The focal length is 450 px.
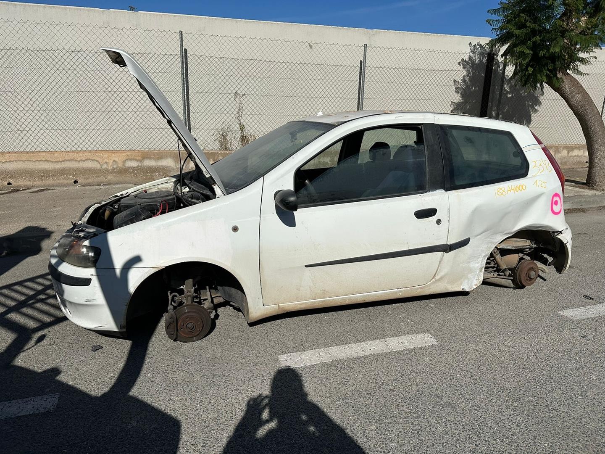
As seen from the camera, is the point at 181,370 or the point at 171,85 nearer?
the point at 181,370

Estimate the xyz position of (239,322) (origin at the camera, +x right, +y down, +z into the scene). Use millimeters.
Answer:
(-525, 795, 3756)

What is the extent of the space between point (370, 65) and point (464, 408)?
9012mm

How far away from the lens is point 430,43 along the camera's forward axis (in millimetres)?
10695

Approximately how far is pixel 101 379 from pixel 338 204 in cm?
201

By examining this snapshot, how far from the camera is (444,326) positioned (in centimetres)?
369

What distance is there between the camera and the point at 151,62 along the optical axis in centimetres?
902

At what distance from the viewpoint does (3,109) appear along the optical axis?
28.3ft

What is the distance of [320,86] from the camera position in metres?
10.1

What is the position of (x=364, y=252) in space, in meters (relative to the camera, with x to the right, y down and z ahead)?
(0.47, 0.19, 3.41)

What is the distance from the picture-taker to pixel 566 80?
8.88 meters

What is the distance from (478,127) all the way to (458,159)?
0.41 m

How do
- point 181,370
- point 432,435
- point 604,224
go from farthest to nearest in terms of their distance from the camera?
point 604,224, point 181,370, point 432,435

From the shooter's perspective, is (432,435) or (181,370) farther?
(181,370)

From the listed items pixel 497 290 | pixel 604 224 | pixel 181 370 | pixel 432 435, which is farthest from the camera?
pixel 604 224

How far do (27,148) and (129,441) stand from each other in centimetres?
828

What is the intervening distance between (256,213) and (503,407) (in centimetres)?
199

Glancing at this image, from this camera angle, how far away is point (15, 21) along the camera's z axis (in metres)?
8.34

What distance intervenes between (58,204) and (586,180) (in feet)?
34.0

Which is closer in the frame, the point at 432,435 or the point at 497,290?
the point at 432,435

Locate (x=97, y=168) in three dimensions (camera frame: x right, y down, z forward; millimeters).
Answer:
(-4129, -1171, 9047)

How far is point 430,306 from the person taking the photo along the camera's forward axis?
405 cm

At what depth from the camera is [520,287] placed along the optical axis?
14.4 ft
